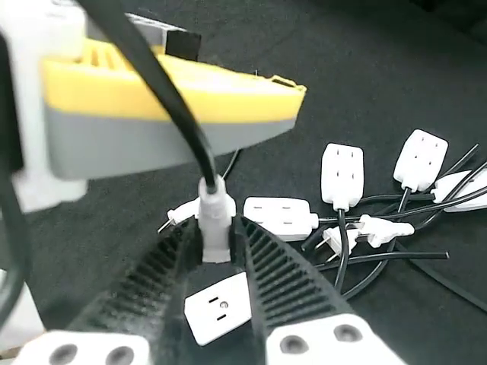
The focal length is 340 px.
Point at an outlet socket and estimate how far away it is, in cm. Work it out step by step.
Location: (218, 306)
Edges: (210, 286), (232, 330)
Span in pixels = √((232 - 210)² + (330 - 286)²) = 49 px
Actual span ≈ 3.0 cm
Distance = focal length · actual span / span in pixels = 340 · 3.0 / 49 = 20.8 cm
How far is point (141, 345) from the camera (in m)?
0.071
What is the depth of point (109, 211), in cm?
26.5
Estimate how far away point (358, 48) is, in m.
0.367
